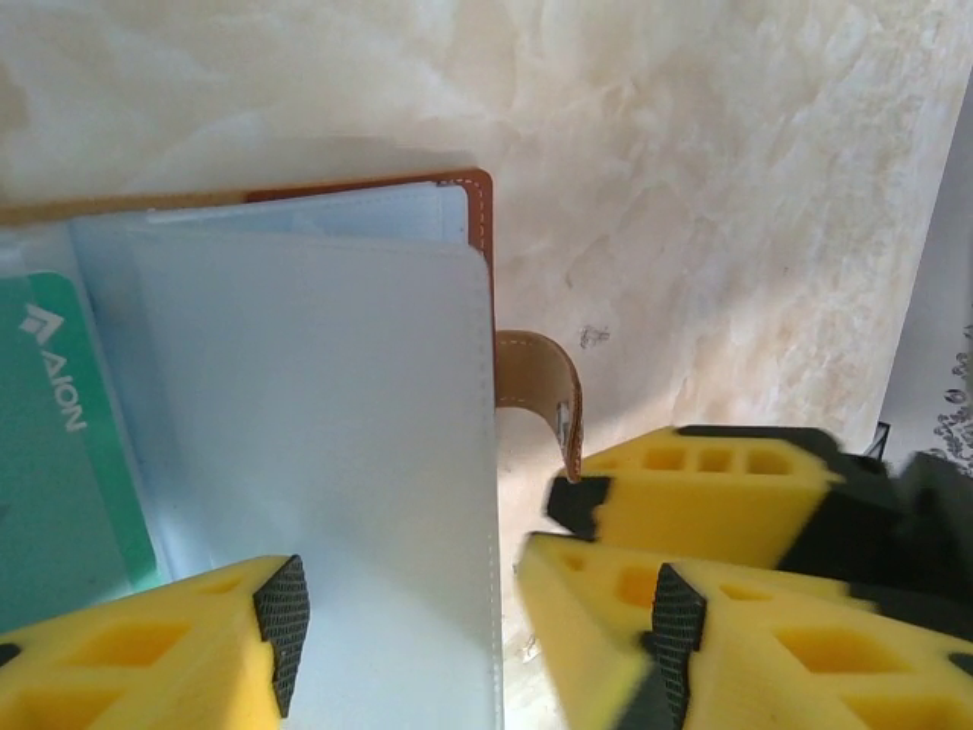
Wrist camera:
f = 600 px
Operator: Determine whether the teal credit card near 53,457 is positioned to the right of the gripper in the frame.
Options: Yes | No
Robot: No
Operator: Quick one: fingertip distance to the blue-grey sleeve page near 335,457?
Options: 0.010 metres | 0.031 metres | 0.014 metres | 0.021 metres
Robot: 0.031 metres
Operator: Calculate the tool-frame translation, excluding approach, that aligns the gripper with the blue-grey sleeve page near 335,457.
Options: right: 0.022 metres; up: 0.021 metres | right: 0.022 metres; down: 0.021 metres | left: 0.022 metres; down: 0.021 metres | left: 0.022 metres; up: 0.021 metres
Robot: left: 0.022 metres; up: 0.021 metres
